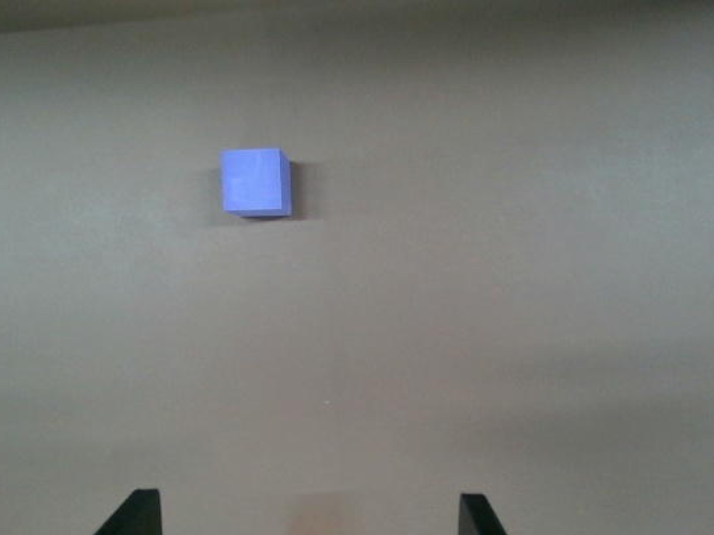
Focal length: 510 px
How much space is there between your fingertips and the blue block? 15.8 inches
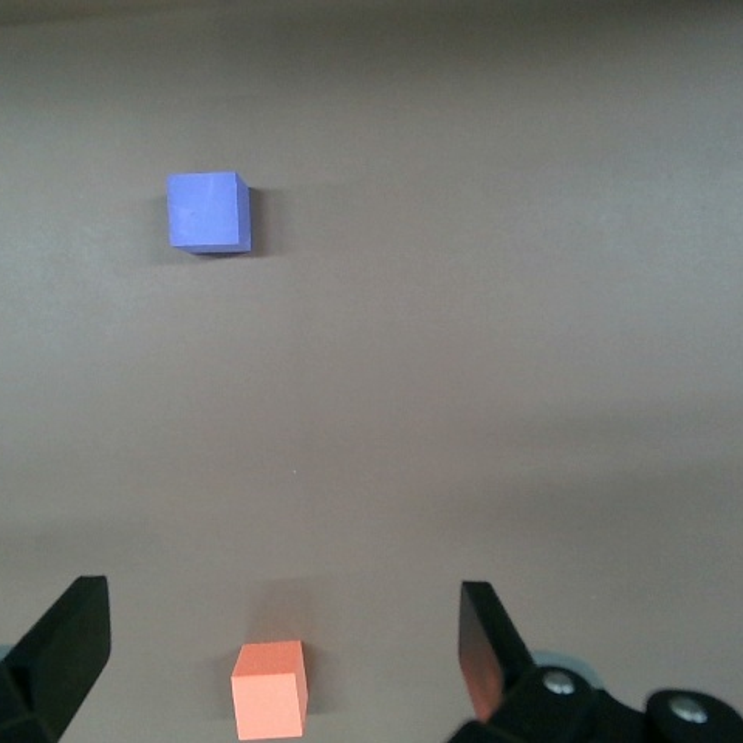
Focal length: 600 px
How much space is there between your fingertips and the blue block? 15.9 inches
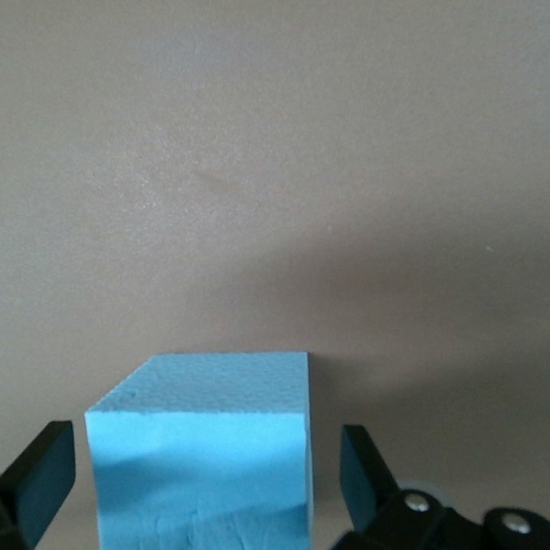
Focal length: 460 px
How much space is there between your fingertips and the sky-blue block? 1.9 inches
